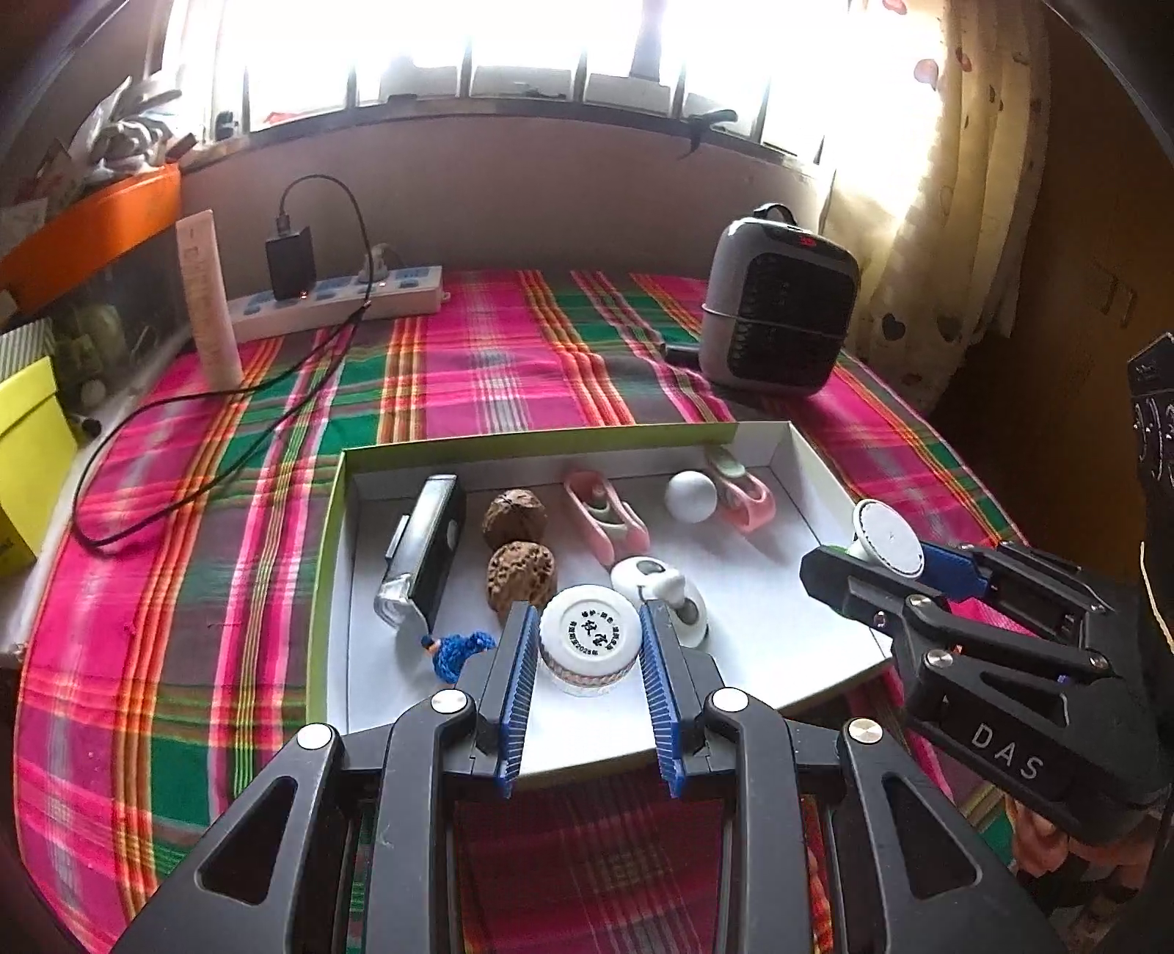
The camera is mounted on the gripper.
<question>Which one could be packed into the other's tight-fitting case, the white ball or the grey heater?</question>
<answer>The white ball</answer>
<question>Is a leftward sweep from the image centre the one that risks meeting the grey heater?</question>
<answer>No</answer>
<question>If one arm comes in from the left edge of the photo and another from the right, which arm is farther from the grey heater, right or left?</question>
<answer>Left</answer>
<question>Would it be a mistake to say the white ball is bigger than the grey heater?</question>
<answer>Yes</answer>
